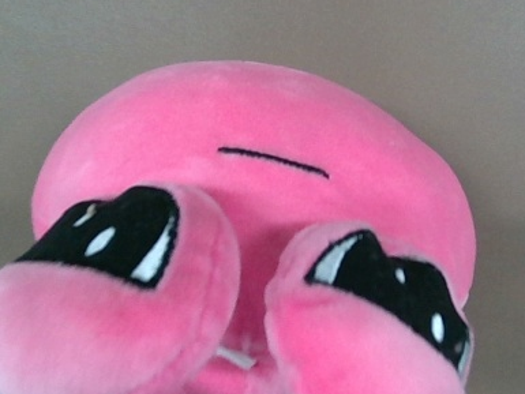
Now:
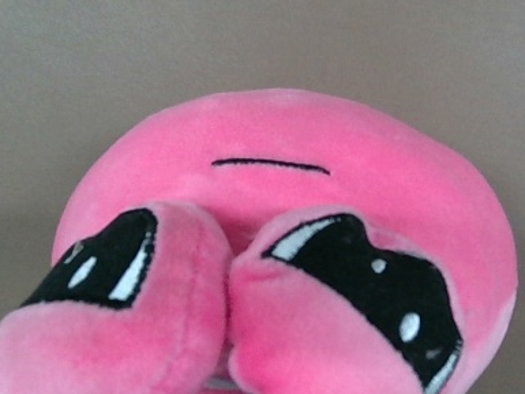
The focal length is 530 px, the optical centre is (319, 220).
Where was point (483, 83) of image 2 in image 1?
[446, 32]
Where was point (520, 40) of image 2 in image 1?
out of view
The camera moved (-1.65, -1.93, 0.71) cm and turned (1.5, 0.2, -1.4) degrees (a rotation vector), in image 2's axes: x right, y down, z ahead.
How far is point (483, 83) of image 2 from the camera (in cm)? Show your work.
Match in image 1: (446, 32)
Lens distortion: small
With the camera's turn undone = (446, 32) rotated by (-1.5, -0.2, 1.4) degrees = (447, 51)
Shift in x = 447 - 483 = -36 px
Pixels from centre = 447 - 319 = 128 px
Depth = (focal length × move right - pixels from centre × move ahead) / shift = (530 × (-1.65) - 128 × 0.71) / (-36) = (-874.5 - 90.88) / (-36) = -965.38 / (-36) = 26.8 cm
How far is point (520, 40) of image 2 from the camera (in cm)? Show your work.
Match in image 1: out of view, so can't triangulate
Depth by eye ≈ 27.2 cm
